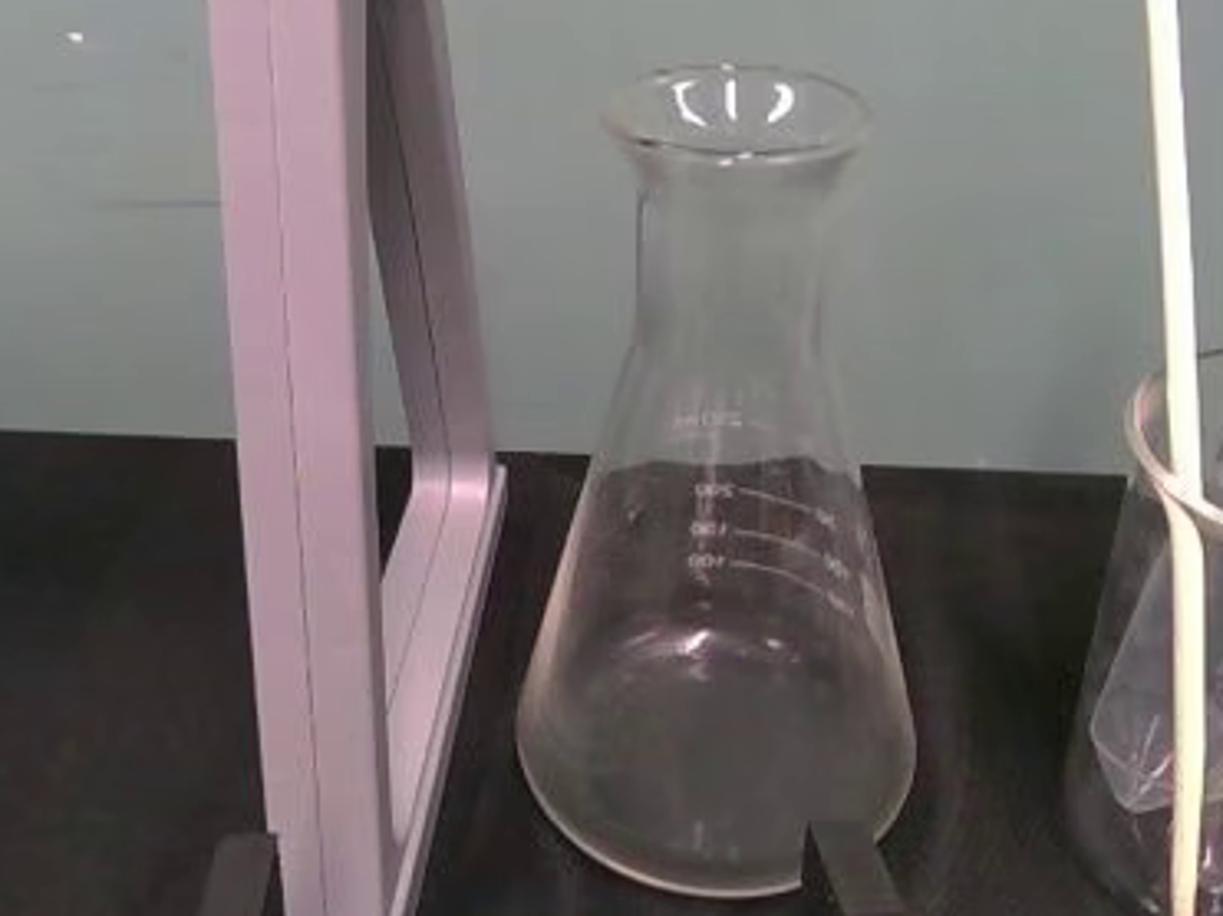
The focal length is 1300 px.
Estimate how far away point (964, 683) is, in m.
0.304
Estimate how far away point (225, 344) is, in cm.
71.5
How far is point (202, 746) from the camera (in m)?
0.304
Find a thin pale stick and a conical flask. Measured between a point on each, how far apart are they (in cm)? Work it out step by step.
Thin pale stick: at (1181, 334), depth ~ 22.9 cm
Conical flask: at (716, 565), depth ~ 22.4 cm
Offset across the image ~ 9.3 cm
Depth offset = 22.9 - 22.4 = 0.5 cm
Total distance = sqrt(offset across the image**2 + depth offset**2) = sqrt(9.3**2 + 0.5**2) = 9.3 cm
